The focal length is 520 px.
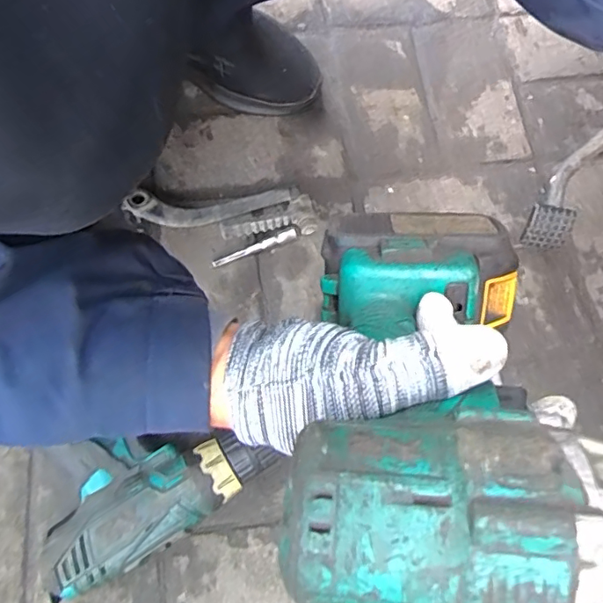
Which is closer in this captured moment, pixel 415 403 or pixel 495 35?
pixel 415 403

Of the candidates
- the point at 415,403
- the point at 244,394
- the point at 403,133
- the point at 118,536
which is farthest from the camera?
the point at 403,133

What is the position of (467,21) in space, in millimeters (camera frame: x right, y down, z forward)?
(195, -329, 617)

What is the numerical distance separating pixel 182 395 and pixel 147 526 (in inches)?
7.65

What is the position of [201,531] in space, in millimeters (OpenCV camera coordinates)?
(-78, 180, 411)

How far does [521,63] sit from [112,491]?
1.970 feet

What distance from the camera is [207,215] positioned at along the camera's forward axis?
0.500 m

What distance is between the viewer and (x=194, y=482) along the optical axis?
0.373 m

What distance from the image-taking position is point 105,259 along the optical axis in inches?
9.19

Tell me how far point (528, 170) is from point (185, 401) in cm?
47.2

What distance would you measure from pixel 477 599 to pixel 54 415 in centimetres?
17.1

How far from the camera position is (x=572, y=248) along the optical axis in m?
0.515

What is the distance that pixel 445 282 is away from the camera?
275mm

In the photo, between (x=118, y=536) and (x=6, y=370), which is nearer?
(x=6, y=370)

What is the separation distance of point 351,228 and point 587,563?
0.706 ft

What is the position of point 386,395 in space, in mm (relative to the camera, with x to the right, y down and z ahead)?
(30, 33, 185)

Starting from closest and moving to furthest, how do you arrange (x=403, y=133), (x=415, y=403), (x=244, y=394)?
(x=415, y=403)
(x=244, y=394)
(x=403, y=133)

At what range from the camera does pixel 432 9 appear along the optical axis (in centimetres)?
61.8

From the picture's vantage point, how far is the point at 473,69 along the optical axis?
23.32 inches

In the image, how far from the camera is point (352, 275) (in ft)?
0.939

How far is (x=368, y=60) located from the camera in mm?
587

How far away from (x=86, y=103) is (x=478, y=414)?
0.498 feet
